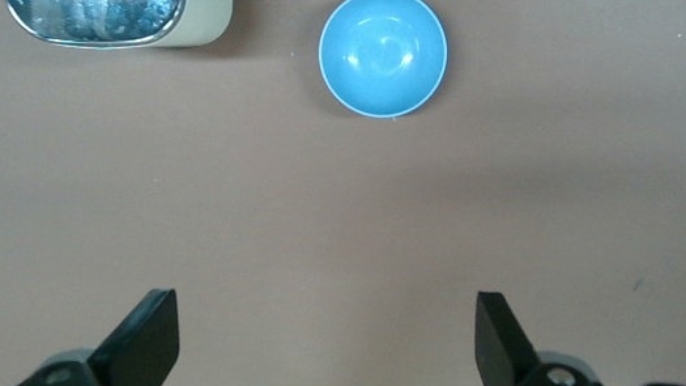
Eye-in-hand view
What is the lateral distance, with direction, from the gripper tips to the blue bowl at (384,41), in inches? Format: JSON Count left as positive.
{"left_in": -1.5}

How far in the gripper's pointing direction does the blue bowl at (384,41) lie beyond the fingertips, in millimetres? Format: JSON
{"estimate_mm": 409}

